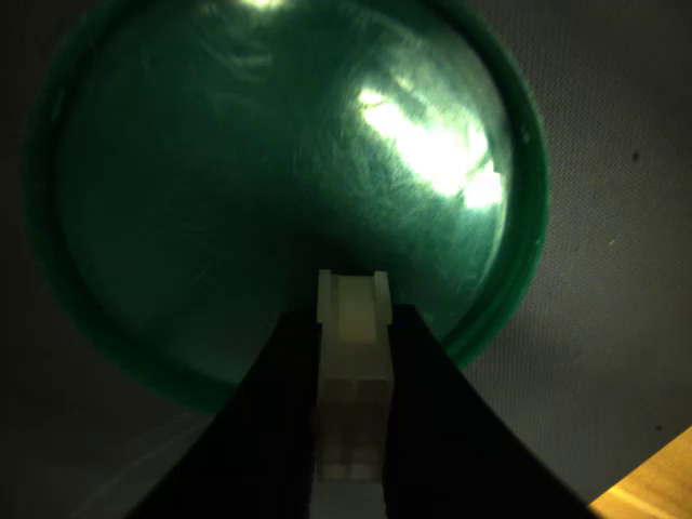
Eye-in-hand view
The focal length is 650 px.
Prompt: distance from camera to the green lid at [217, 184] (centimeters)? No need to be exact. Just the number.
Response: 13

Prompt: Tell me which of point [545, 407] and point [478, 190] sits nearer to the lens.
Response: point [478, 190]

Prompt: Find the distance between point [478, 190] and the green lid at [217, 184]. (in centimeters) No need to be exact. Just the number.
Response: 5

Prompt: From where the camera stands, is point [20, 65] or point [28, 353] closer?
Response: point [20, 65]

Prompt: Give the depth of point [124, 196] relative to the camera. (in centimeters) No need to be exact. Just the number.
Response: 13

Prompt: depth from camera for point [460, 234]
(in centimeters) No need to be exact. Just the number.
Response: 13

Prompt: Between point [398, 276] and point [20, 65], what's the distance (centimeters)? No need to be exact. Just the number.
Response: 8

